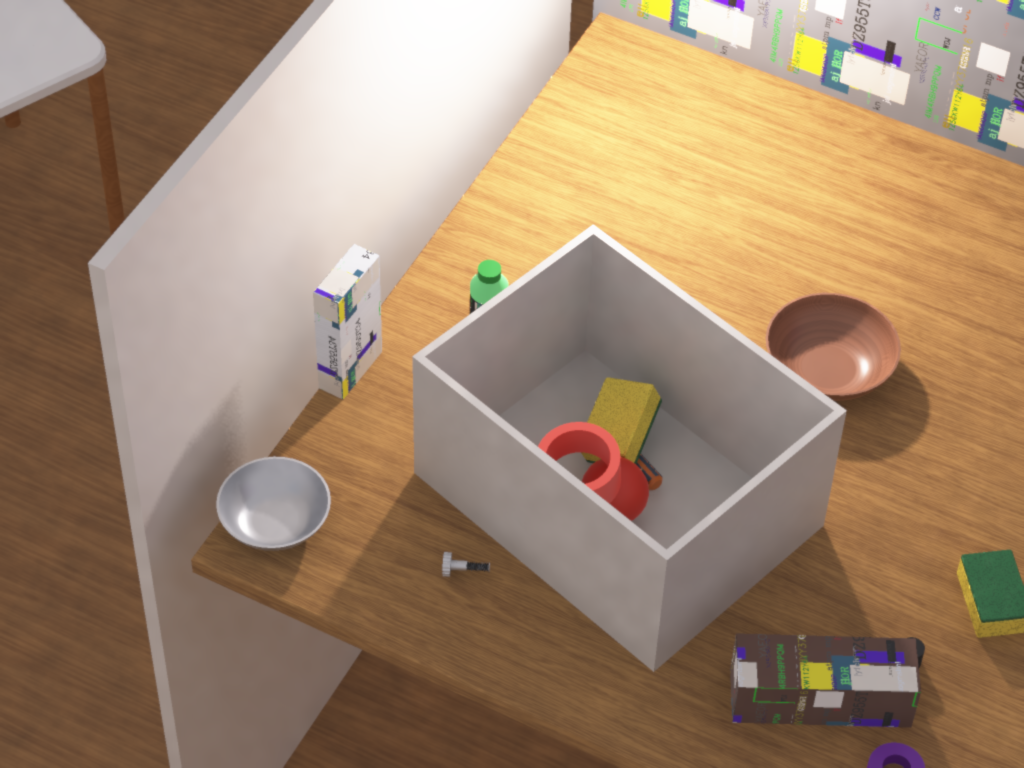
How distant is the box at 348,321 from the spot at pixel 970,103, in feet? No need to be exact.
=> 3ft
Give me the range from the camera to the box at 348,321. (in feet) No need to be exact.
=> 10ft
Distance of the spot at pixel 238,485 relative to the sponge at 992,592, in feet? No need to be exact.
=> 3ft
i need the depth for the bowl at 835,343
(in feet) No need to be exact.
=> 10ft
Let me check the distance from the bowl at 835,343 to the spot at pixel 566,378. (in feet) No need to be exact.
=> 1ft
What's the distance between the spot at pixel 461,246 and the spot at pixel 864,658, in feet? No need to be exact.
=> 3ft
